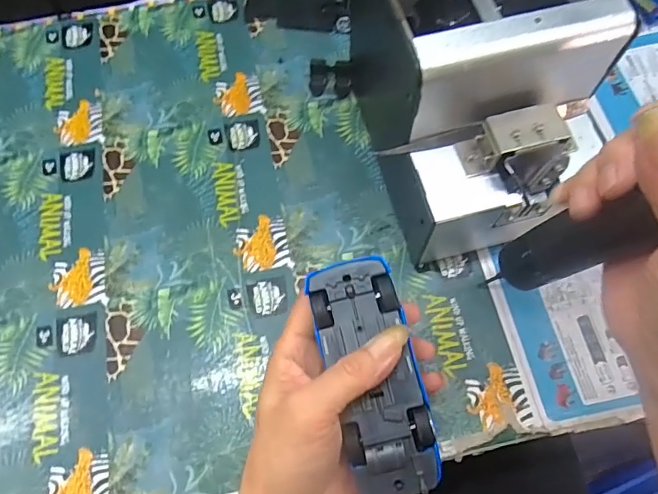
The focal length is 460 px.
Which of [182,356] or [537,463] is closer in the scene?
[182,356]

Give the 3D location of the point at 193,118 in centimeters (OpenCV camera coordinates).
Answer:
(-11.8, -11.2, 40.5)

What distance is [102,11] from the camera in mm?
451

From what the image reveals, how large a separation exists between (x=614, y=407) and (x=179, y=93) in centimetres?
41.8

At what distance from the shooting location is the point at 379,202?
1.217ft

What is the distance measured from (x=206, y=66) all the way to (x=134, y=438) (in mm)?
314

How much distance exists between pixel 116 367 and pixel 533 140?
1.023ft

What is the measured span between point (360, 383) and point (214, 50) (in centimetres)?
34.0

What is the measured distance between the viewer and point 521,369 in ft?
1.055

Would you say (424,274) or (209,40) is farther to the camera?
(209,40)

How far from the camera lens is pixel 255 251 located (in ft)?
1.176

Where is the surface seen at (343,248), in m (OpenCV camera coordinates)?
(0.011, 0.001, 0.359)

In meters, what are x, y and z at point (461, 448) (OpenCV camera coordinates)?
(0.086, 0.131, 0.303)

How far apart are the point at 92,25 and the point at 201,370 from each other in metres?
0.349

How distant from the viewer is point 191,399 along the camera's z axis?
0.318m

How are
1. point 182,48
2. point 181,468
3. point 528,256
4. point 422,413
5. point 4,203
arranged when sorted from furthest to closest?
point 182,48
point 4,203
point 181,468
point 528,256
point 422,413

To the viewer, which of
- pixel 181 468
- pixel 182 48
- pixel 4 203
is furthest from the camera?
pixel 182 48

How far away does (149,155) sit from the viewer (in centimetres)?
39.3

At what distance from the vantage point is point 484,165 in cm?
28.8

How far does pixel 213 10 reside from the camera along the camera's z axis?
44.9 cm

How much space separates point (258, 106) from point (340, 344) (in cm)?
24.0

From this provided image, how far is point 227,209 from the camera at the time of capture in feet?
1.219
